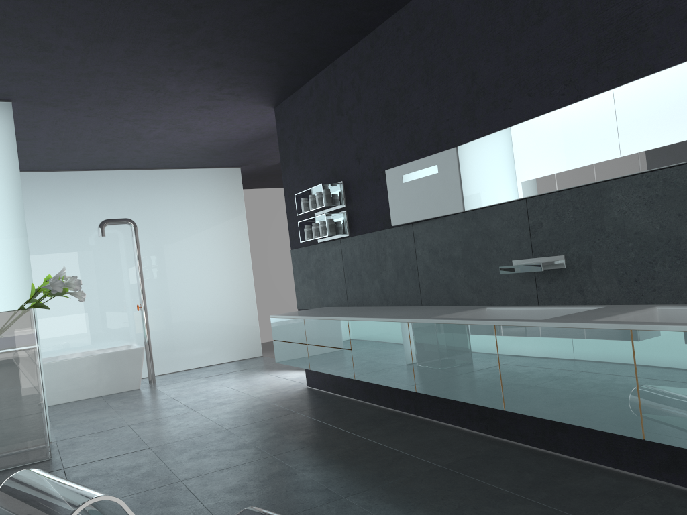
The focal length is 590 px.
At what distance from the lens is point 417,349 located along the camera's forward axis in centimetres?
440

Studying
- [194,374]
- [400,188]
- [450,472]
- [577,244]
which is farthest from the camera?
[194,374]

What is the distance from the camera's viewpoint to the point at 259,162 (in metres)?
11.6

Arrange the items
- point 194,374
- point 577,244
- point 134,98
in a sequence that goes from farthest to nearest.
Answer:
point 194,374, point 134,98, point 577,244

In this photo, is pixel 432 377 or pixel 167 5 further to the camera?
pixel 167 5

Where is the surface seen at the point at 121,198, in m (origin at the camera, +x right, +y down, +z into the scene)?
(-3.99, -1.29, 10.68)

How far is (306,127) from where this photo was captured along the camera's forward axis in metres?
7.26

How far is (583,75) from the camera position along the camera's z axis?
12.4 ft

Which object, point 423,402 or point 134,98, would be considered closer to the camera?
point 423,402

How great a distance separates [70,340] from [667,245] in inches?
374

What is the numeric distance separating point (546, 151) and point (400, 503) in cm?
252

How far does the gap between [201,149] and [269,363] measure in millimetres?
3907

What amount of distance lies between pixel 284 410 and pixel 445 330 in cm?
322

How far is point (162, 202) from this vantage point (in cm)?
1104

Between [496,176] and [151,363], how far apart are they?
7.44m

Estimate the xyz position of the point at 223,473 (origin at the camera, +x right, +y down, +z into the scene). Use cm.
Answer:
(-97, 163, 477)

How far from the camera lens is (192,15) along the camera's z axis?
502 centimetres

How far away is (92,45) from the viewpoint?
17.6ft

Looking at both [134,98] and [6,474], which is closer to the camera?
[6,474]

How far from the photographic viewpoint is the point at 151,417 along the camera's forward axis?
7236 mm

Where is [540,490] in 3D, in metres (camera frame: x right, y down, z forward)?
(1.22, 1.37, 3.69)

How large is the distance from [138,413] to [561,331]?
5.97m

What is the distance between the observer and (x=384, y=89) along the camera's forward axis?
18.8 ft
